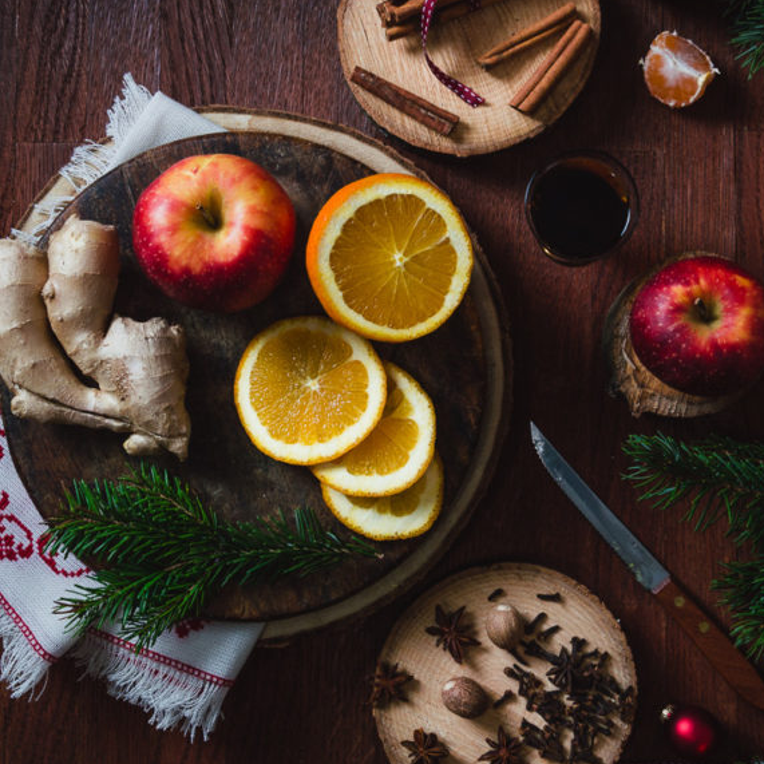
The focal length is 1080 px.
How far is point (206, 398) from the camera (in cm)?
49.7
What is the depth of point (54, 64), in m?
0.551
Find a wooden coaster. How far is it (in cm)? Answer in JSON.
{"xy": [489, 671], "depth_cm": 53.1}
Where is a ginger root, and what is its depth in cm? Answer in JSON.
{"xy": [83, 333], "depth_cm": 47.3}
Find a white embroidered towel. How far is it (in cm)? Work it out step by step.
Location: (22, 531)
Edge pixels: (115, 696), (126, 76)
Size in the image = sqrt((126 - 115)**2 + (696 - 76)**2) = 620 px
True size ~ 30.2 cm
Distance = focal length * true size / size in the image = 1080 * 30.2 / 620 = 52.6 cm
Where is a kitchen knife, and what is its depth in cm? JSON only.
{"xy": [656, 578], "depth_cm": 53.3}
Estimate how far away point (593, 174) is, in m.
0.521
